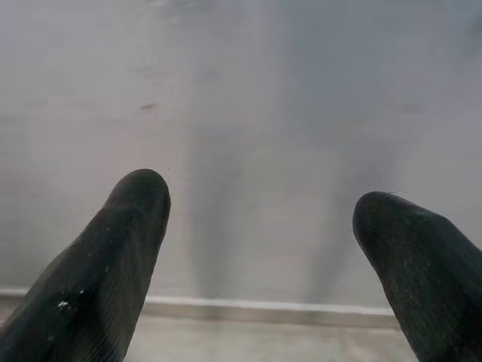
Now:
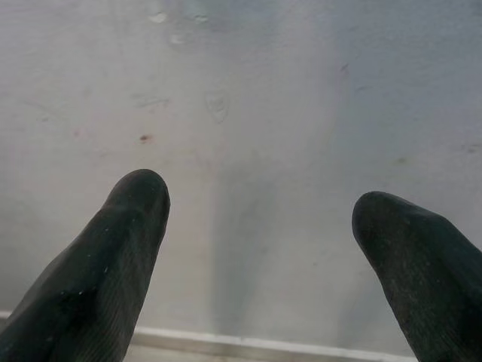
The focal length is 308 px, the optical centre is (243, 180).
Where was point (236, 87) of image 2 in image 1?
[209, 64]
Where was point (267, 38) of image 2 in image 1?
[230, 24]
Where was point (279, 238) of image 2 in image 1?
[253, 195]
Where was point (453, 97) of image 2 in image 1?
[372, 66]
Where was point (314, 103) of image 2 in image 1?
[270, 75]
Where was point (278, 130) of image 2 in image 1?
[244, 98]
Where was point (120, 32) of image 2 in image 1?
[117, 23]
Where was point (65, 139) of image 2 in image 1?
[72, 114]
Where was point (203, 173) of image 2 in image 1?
[187, 139]
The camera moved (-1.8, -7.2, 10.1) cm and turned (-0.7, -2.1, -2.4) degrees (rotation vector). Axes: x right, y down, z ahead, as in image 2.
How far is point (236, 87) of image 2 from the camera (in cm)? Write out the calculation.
Same point in image 1: (209, 64)
Lens distortion: small
Corrected for the turn = (209, 64) rotated by (0.7, 2.1, 2.4) degrees = (225, 59)
Disparity in y = 59 − 87 = -28 px
Pixels from centre = 59 − 180 = -121 px
Depth = (focal length × move down − pixels from centre × move ahead) ÷ disparity = (308 × (-7.2) − (-121) × 10.1) ÷ (-28) = (-2217.6 − (-1222.1)) ÷ (-28) = -995.5 ÷ (-28) = 35.6 cm
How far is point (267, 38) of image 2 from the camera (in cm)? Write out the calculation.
Same point in image 1: (230, 24)
Lens distortion: small
Corrected for the turn = (230, 24) rotated by (0.7, 2.1, 2.4) degrees = (248, 19)
Disparity in x = 248 − 267 = -19 px
Pixels from centre = 248 − 243 = 5 px
Depth = (focal length × move right − pixels from centre × move ahead) ÷ disparity = (308 × (-1.8) − 5 × 10.1) ÷ (-19) = (-554.4 − 50.5) ÷ (-19) = -604.9 ÷ (-19) = 31.8 cm
